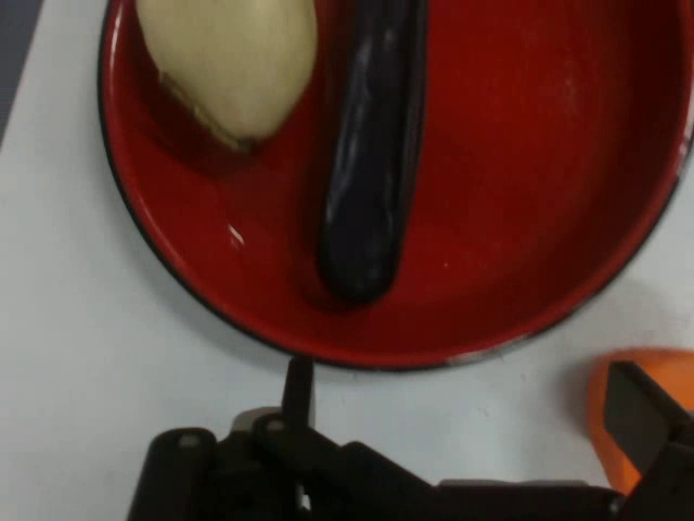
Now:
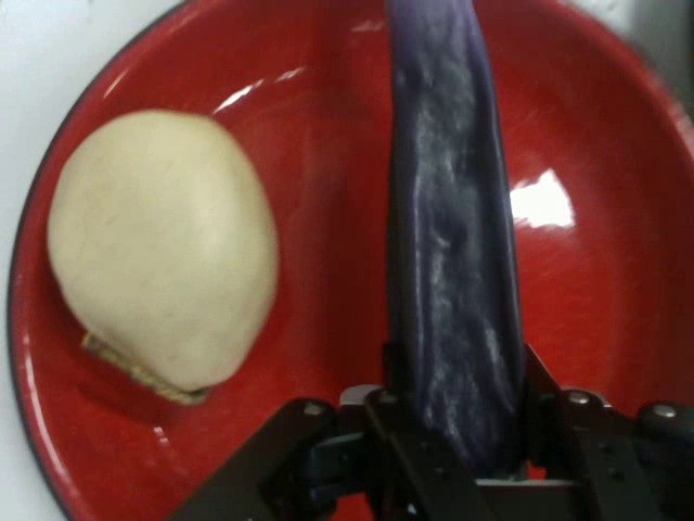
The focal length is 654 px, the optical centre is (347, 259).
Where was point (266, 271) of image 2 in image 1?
[307, 42]
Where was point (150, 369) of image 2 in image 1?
[206, 111]
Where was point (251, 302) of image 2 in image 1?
[291, 64]
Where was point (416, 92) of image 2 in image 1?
out of view
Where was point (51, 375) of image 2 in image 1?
[129, 119]
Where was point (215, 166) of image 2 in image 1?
out of view
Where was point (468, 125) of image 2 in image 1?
out of view
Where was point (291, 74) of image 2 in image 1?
out of view
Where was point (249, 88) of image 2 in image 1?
out of view
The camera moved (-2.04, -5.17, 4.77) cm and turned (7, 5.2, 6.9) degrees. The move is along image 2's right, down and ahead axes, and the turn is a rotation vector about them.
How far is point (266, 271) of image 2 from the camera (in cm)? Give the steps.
Match in image 1: (307, 42)
Lens distortion: small
With the camera's turn undone = (307, 42) rotated by (-7, -5.2, -6.9) degrees = (229, 135)
Parallax in y = 135 - 271 = -136 px
Pixels from centre = 135 - 259 = -124 px
Depth = (focal length * move down - pixels from centre * move ahead) / parallax = (654 * (-5.17) - (-124) * 4.77) / (-136) = (-3381.18 - (-591.48)) / (-136) = -2789.7 / (-136) = 20.5 cm
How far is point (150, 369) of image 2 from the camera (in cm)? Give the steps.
Match in image 1: (206, 111)
Lens distortion: small
With the camera's turn undone = (206, 111) rotated by (-7, -5.2, -6.9) degrees = (134, 212)
Parallax in y = 212 - 369 = -157 px
Pixels from centre = 212 - 259 = -47 px
Depth = (focal length * move down - pixels from centre * move ahead) / parallax = (654 * (-5.17) - (-47) * 4.77) / (-157) = (-3381.18 - (-224.19)) / (-157) = -3156.99 / (-157) = 20.1 cm
